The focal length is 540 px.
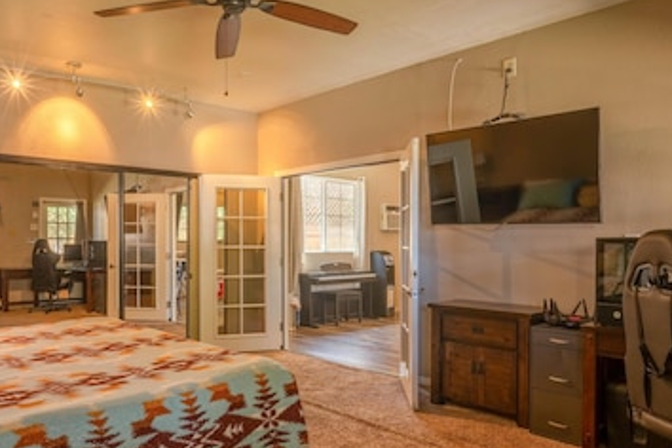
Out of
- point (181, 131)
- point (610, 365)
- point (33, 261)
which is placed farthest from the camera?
point (181, 131)

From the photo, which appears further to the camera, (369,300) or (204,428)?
(369,300)

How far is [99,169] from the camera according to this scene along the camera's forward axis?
195 inches

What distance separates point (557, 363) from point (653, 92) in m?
1.76

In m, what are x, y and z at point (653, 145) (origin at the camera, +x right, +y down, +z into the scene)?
(1.93, -0.47, 3.52)

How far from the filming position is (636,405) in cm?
252

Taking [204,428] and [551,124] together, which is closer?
[204,428]

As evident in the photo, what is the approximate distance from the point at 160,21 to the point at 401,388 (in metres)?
3.31

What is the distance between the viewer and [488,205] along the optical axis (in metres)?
4.01

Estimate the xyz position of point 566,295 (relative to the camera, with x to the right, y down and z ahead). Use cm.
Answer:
(155, 49, 382)

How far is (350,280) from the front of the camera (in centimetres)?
779

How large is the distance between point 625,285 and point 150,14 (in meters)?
3.15

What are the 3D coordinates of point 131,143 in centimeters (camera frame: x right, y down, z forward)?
(-203, -79, 516)

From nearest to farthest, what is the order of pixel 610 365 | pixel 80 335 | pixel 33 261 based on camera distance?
pixel 80 335, pixel 610 365, pixel 33 261

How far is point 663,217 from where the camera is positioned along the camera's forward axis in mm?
3471

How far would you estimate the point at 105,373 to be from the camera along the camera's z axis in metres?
1.98

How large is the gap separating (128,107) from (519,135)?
11.7 ft

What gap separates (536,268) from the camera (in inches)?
156

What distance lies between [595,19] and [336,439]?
10.4 feet

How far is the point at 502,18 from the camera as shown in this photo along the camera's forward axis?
3.85m

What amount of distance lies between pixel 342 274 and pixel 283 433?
18.9 ft

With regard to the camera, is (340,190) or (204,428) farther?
(340,190)

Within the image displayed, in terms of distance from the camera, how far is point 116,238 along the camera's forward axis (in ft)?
17.2
